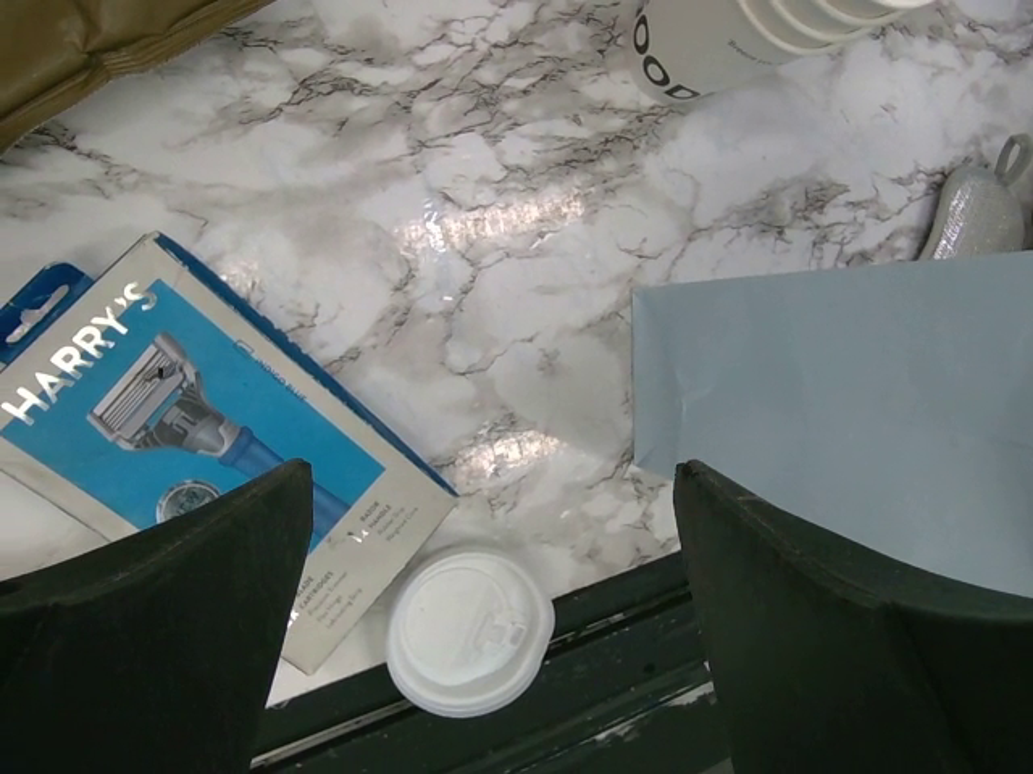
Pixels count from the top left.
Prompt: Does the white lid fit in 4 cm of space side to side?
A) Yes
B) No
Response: B

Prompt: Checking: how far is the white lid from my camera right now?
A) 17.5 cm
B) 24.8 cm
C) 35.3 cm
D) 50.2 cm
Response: C

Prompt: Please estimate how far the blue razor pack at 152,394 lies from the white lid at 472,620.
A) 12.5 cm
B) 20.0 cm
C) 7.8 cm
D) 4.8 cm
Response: B

